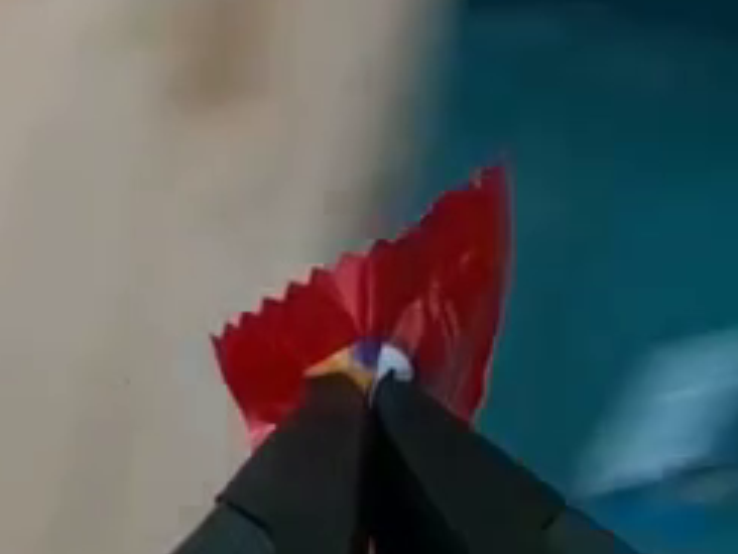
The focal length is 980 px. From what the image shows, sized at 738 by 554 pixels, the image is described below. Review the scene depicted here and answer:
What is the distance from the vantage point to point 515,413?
38.4 centimetres

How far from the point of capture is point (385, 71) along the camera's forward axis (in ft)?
1.431

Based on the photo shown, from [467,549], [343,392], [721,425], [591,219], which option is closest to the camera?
[467,549]

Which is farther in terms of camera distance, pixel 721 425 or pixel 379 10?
pixel 379 10

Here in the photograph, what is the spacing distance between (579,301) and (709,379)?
5.7 cm

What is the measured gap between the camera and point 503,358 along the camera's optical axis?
392mm

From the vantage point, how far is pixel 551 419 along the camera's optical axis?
1.267ft

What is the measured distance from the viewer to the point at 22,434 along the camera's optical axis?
34.4 centimetres

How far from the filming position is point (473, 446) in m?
0.087

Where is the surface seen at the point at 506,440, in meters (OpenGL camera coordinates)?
(0.051, -0.062, -0.379)

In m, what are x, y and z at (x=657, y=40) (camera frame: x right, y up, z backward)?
(0.133, 0.110, -0.465)

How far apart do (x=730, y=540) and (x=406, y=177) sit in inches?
7.37

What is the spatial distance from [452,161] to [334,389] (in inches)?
12.83

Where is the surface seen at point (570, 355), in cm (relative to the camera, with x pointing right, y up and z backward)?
(7.9, -3.1, -39.8)

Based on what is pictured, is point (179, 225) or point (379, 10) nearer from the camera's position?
point (179, 225)

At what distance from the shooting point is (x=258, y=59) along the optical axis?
0.425 m

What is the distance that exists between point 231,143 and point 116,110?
50mm

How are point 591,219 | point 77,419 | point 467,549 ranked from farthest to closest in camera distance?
1. point 591,219
2. point 77,419
3. point 467,549

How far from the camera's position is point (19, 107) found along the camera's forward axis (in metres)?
0.392

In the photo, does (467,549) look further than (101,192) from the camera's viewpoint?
No

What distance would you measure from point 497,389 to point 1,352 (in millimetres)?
189

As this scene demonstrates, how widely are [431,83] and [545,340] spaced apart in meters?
0.124

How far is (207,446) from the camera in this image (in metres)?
0.357
